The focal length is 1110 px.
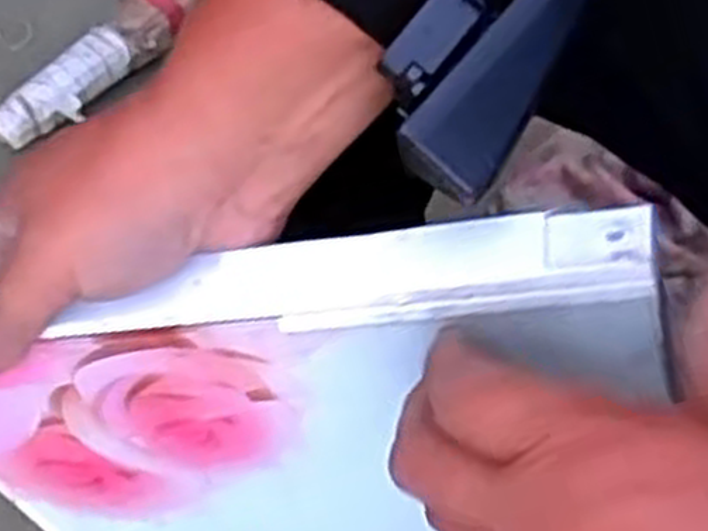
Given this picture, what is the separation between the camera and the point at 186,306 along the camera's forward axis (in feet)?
1.208

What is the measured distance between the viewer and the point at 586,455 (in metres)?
0.285

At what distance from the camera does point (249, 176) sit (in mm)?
353

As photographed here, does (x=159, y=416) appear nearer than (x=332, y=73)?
No

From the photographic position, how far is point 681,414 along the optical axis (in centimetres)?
28.9

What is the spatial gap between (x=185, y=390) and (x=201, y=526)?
4.46 inches

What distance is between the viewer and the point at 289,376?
1.284 feet

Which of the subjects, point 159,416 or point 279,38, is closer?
point 279,38

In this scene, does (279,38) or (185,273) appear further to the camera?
(185,273)

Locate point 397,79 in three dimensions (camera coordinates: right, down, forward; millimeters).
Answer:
(13, -56, 342)

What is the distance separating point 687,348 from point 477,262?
6.5cm

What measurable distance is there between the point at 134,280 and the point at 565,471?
0.155 m

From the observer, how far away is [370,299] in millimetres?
352

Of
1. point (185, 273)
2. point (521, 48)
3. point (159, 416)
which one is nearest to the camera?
point (521, 48)

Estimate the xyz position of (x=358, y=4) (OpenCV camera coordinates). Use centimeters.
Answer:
(0.1, -7.7, 33.7)

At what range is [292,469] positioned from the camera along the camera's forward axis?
447 mm

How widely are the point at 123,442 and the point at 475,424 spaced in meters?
0.190

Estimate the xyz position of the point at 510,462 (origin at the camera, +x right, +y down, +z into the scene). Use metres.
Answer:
(0.042, 0.053, 0.296)

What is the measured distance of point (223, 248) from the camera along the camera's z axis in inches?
14.69

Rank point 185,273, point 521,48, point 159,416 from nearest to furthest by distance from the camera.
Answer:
point 521,48 < point 185,273 < point 159,416

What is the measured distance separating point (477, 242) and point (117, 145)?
0.115m

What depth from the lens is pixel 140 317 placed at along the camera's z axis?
37.2cm
